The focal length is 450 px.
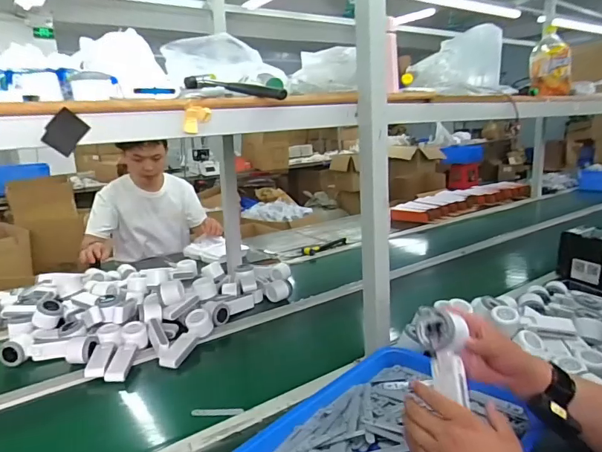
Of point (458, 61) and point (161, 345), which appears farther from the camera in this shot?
point (458, 61)

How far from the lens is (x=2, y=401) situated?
0.883 meters

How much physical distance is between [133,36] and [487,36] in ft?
3.042

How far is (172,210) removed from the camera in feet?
6.890

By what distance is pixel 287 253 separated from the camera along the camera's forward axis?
1750 millimetres

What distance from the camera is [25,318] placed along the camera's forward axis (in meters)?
1.146

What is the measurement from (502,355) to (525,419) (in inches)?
5.95

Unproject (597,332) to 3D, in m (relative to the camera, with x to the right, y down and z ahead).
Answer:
(0.649, 0.233, 0.976)

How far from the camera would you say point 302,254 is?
68.49 inches

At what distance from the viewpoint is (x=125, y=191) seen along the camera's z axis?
199.2cm

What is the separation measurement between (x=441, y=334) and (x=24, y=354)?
92.6 cm

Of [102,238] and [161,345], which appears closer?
[161,345]

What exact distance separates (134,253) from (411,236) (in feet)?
4.414

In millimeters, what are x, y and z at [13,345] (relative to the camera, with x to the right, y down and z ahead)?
(-659, 273, 1022)

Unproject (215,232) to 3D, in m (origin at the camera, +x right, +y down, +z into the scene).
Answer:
(-0.354, 0.026, 1.860)

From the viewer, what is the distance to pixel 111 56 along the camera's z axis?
0.975 m

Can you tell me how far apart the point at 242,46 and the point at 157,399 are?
883 mm

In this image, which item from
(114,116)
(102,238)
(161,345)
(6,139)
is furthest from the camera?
(102,238)

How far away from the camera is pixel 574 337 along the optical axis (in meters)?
0.941

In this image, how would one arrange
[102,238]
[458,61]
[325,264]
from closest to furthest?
[458,61], [325,264], [102,238]

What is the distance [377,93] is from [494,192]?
6.847 ft

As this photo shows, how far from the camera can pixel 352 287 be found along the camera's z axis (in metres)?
1.199

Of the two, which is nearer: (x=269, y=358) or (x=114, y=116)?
(x=114, y=116)
